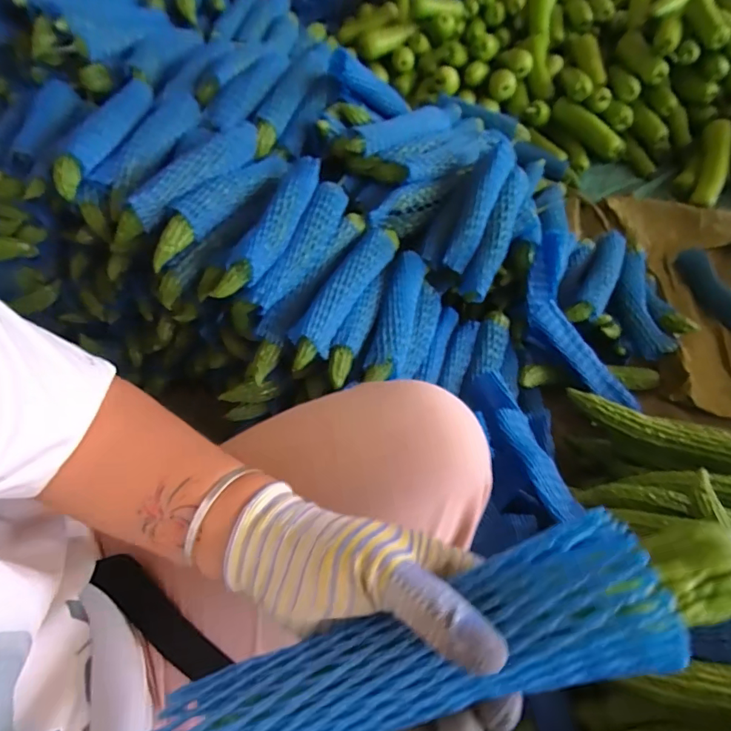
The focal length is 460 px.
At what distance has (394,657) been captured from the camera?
0.683ft

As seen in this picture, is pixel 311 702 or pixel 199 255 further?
pixel 199 255

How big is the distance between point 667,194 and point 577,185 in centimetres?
21.6

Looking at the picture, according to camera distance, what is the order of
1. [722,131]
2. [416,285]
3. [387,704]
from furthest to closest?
[722,131] → [416,285] → [387,704]

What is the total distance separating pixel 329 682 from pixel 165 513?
122 mm

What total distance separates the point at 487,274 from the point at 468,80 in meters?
0.808

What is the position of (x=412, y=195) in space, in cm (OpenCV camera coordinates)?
(7.6, -27.4, 74.4)

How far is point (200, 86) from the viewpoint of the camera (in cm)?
79.0

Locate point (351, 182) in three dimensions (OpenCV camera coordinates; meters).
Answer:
(-0.024, -0.311, 0.787)

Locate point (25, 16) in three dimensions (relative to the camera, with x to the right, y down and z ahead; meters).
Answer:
(-0.559, -0.575, 0.759)

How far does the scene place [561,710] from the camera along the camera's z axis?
521 mm

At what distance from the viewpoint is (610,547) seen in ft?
0.652

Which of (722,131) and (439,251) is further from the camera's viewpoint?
(722,131)

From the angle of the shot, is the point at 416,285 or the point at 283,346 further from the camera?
the point at 416,285

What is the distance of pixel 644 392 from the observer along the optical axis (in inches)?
33.04

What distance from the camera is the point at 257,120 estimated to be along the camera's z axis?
2.512 feet

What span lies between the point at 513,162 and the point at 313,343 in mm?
468

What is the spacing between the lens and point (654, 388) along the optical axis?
2.751 feet

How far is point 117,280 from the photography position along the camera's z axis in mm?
752

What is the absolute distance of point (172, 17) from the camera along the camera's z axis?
90.0 cm

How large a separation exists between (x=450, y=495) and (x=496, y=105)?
1282 millimetres

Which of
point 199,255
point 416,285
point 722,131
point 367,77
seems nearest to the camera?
point 199,255

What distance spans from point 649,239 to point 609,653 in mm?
1088
